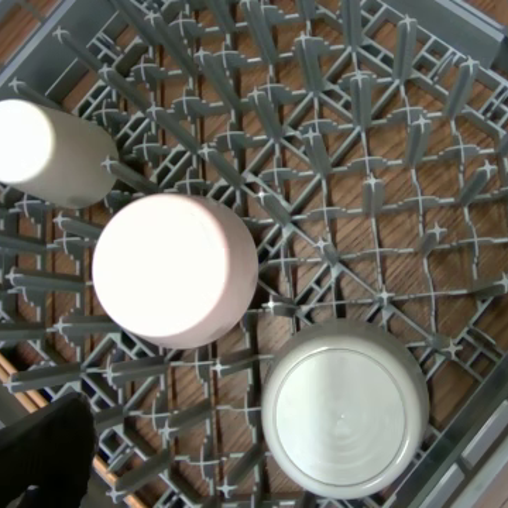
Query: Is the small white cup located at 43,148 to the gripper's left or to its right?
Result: left
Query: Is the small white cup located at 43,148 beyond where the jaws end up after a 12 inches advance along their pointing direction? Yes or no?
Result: no
